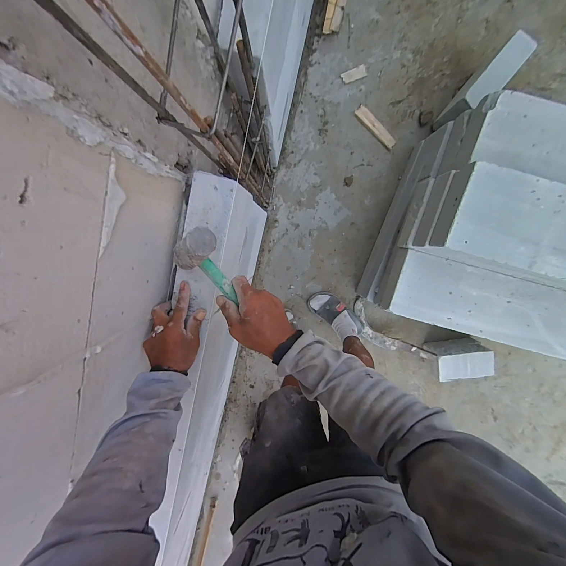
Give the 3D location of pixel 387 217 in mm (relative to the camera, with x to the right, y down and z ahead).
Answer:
(407, -253, 1008)

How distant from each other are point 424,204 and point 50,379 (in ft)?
2.841

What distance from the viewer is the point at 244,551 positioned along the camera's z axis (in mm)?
261

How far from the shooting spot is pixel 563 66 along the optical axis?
3.219 feet

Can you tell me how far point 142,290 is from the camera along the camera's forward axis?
405 millimetres

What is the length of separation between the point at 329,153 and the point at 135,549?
1.126 meters

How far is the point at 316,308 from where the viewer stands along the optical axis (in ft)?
3.538

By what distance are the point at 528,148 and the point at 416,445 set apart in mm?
813

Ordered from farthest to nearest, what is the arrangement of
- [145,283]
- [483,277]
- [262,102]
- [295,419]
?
[483,277] > [295,419] > [262,102] > [145,283]

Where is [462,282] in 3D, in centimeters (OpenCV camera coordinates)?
(53.7, -0.2, 77.8)

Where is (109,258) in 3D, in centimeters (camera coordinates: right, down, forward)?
(-20.4, -2.9, 30.7)

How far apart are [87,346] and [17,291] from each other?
0.120 meters

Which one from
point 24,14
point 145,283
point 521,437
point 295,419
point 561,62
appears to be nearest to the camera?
point 24,14

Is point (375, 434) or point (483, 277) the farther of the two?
point (483, 277)

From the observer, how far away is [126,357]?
408 mm

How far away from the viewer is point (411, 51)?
3.144 feet

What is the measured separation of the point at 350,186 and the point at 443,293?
0.527 meters

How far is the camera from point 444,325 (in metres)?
0.807

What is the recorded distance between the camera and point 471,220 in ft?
1.973

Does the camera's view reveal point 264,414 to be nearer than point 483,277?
Yes

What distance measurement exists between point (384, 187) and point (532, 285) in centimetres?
57.2

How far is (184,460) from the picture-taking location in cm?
55.1
